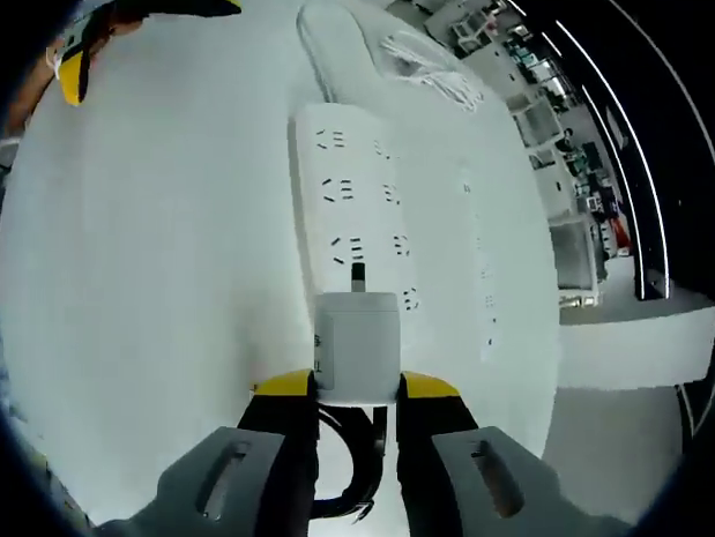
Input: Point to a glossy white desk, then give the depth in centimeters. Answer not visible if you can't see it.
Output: [153, 292], 12 cm
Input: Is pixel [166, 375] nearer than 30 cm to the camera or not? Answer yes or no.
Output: Yes
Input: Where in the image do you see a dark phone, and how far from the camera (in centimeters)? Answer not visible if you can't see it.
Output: not visible
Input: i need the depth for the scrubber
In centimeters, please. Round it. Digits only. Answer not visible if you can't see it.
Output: not visible
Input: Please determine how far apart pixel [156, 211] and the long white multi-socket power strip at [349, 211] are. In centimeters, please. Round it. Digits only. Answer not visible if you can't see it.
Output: 14
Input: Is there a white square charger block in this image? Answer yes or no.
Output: Yes
